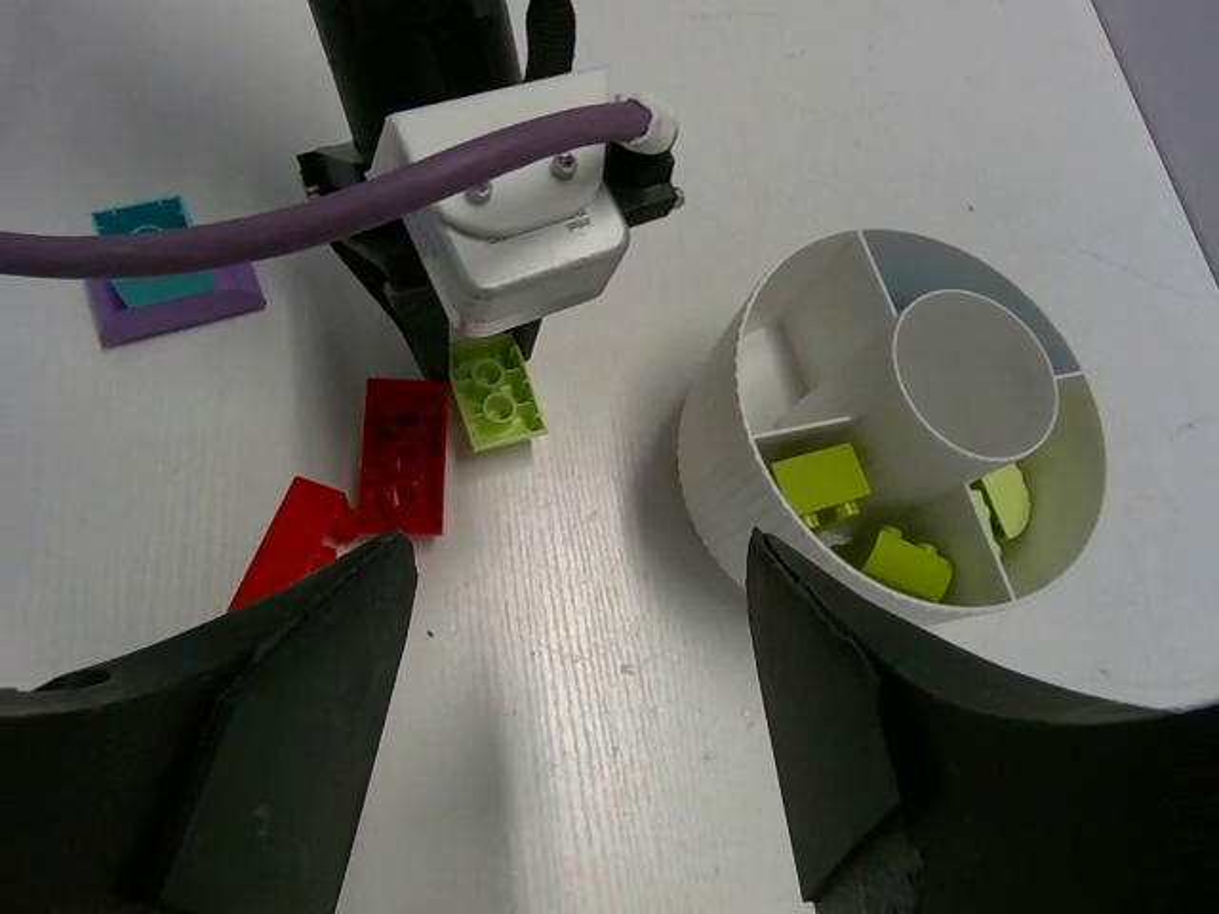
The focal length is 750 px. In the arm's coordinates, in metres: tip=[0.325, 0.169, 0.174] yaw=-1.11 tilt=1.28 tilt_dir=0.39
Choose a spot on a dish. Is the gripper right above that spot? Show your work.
Dish: pixel (715, 457)
Where the gripper would land: (488, 655)
Error right in the picture ≈ 0.068 m
Error up in the picture ≈ 0.063 m
Picture right, in the arm's axes = (cos(yaw), sin(yaw)) = (cos(-1.11), sin(-1.11)) = (0.445, -0.896)
Picture up, in the arm's axes = (-sin(yaw), cos(yaw)) = (0.896, 0.445)
Move = error right × picture right + error up × picture up = 0.068 × (0.445, -0.896) + 0.063 × (0.896, 0.445) = (0.087, -0.033) m
Goal = tip + move = (0.325, 0.169) + (0.087, -0.033) = (0.412, 0.136) m
Distance to move = √(0.087² + (-0.033)²) = 0.093 m
Lined up (within 0.02 m)? 0.093 ≥ 0.02, so no
